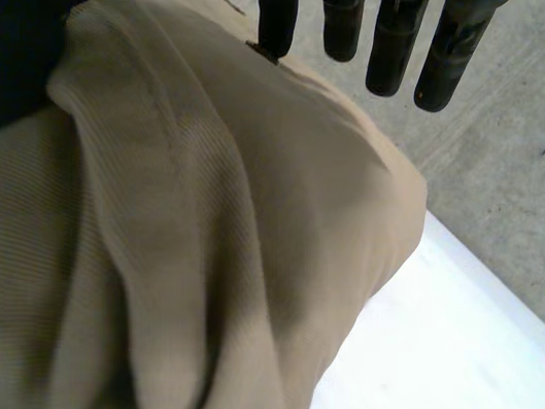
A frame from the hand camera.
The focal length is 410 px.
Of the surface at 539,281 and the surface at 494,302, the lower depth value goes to the surface at 494,302.
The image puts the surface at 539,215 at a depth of 51.7 cm.
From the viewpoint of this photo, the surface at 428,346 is 21.6 cm away.
